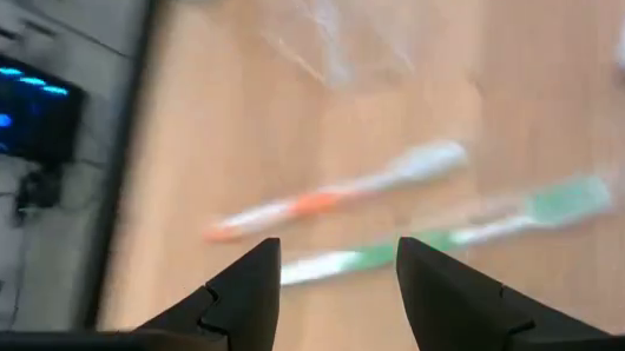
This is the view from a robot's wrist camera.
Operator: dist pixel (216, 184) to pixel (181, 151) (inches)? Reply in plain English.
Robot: The distance separating pixel (216, 184) and pixel (181, 151) is roughly 2.1 inches.
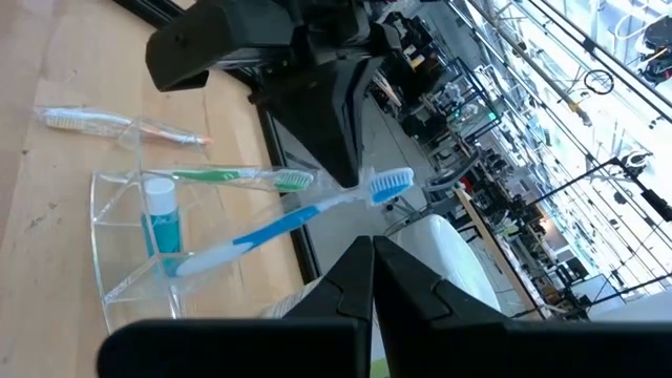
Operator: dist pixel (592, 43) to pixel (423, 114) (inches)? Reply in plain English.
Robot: The distance separating pixel (592, 43) and pixel (423, 114) is roughly 75.2 inches.
